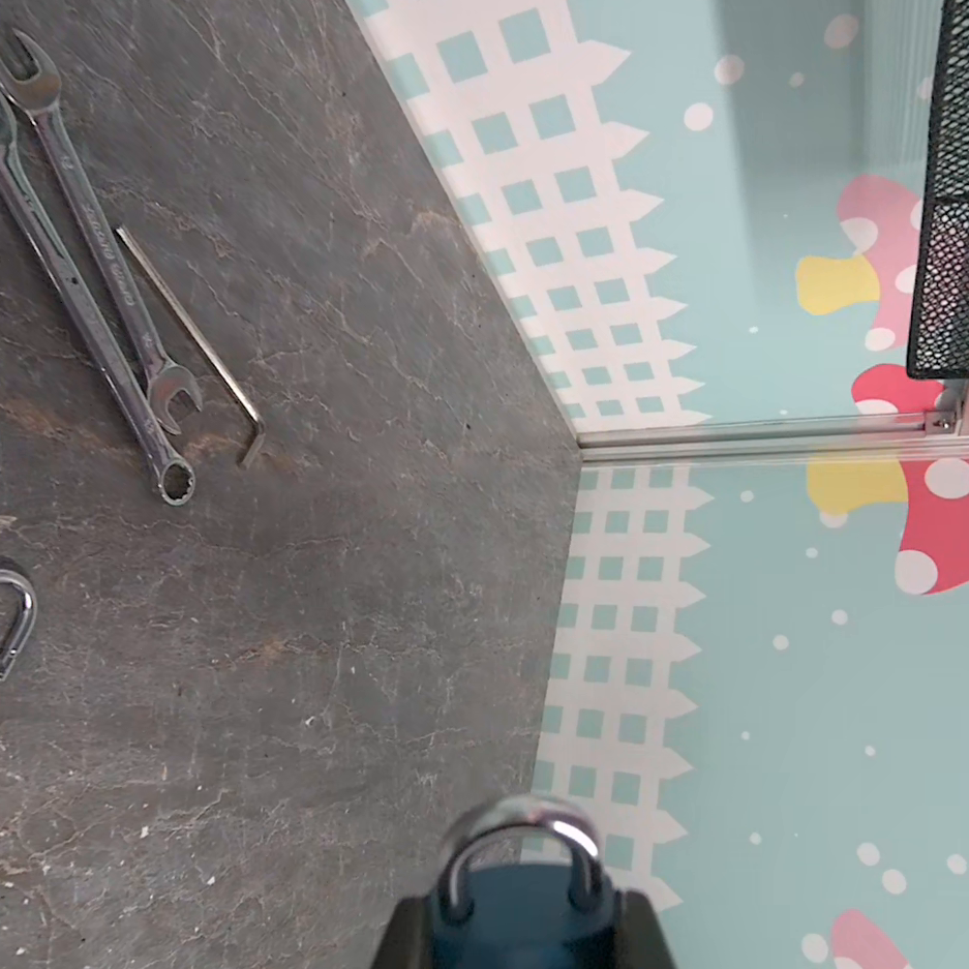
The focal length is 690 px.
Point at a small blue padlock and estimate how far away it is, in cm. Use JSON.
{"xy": [521, 920], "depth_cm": 8.6}
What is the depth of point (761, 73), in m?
0.487
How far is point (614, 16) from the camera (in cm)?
47.1
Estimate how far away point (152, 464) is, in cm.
31.5
